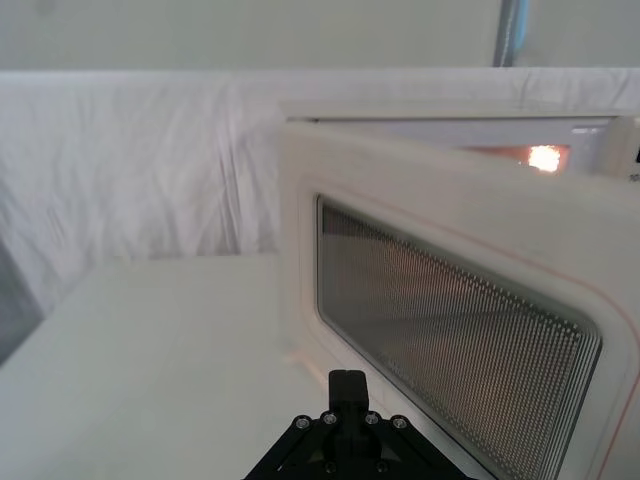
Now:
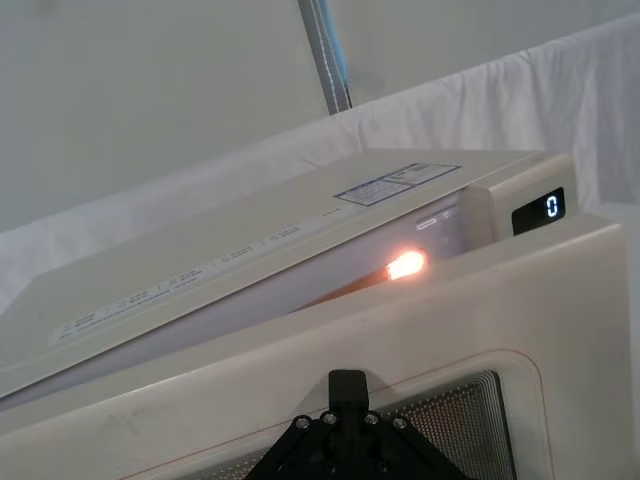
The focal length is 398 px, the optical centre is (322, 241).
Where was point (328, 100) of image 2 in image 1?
[495, 59]
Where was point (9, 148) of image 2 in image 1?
[250, 20]
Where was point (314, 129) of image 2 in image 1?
[488, 73]
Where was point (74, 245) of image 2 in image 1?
[295, 96]
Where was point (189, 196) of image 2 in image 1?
[381, 90]
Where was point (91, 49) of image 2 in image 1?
out of view
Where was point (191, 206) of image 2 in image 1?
[380, 98]
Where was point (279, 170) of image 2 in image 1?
[450, 95]
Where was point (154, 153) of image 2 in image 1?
[344, 59]
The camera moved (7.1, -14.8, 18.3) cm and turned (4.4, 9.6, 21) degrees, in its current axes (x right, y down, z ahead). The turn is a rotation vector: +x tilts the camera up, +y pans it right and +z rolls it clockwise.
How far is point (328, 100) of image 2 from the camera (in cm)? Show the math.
Same point in image 1: (495, 59)
Lens distortion: small
With the camera's turn undone = (495, 59) rotated by (-4.4, -9.6, -21) degrees = (353, 67)
Disparity in y = 67 − 100 = -33 px
Pixels from centre = 67 − 241 = -174 px
Depth = (focal length × move down − pixels from centre × move ahead) / disparity = (398 × (-14.8) − (-174) × 18.3) / (-33) = (-5890.4 − (-3184.2)) / (-33) = -2706.2 / (-33) = 82.0 cm
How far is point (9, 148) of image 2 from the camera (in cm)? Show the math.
Same point in image 1: (250, 20)
Lens distortion: small
With the camera's turn undone = (250, 20) rotated by (-4.4, -9.6, -21) degrees = (111, 99)
Disparity in x = 111 − 9 = 102 px
Pixels from centre = 111 − 322 = -211 px
Depth = (focal length × move right − pixels from centre × move ahead) / disparity = (398 × 7.1 − (-211) × 18.3) / 102 = (2825.8 − (-3861.3)) / 102 = 6687.1 / 102 = 65.6 cm
